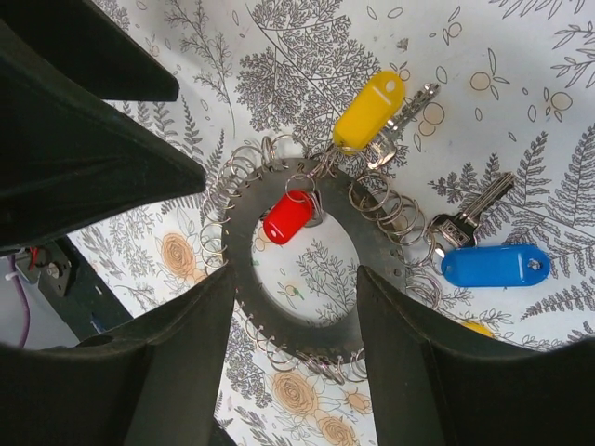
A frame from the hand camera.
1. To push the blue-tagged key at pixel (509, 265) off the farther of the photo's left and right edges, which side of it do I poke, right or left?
Right
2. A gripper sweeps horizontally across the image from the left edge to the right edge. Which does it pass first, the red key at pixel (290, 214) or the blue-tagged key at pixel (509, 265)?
The red key
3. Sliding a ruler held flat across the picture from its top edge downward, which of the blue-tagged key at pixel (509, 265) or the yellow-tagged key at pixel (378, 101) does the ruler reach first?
The yellow-tagged key
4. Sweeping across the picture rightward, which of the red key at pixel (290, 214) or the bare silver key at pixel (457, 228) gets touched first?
The red key
